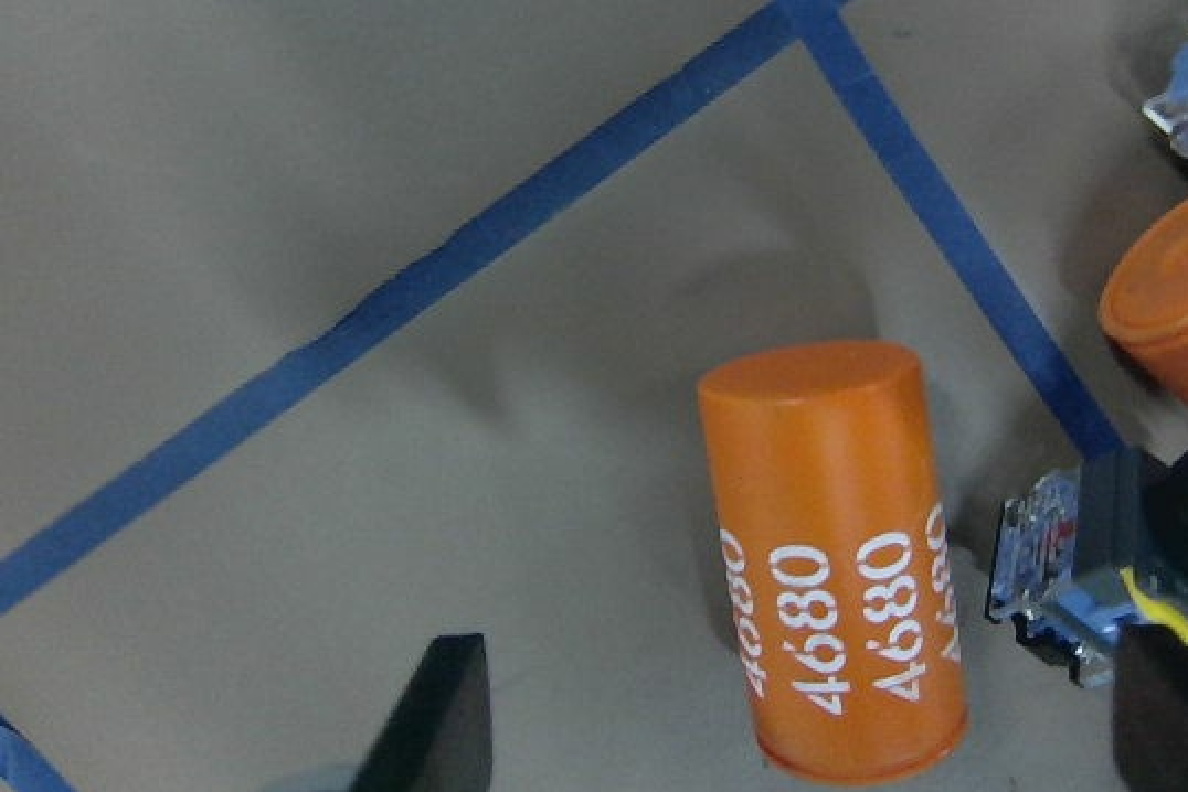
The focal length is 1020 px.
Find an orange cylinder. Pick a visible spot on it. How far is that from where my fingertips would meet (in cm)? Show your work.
Where the fingertips would meet: pixel (791, 652), depth ~ 16.0 cm
Orange cylinder: pixel (818, 426), depth ~ 18.7 cm
Forward = object depth - fingertip depth = 18.7 - 16.0 = 2.7 cm
Right of the fingertips ~ 0.7 cm
Down from the fingertips ~ -3.2 cm
Distance = sqrt(forward**2 + right**2 + down**2) = sqrt(2.7**2 + 0.7**2 + (-3.2)**2) = 4.2 cm
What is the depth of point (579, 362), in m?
0.223
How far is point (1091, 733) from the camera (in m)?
0.249
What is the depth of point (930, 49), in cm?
22.3
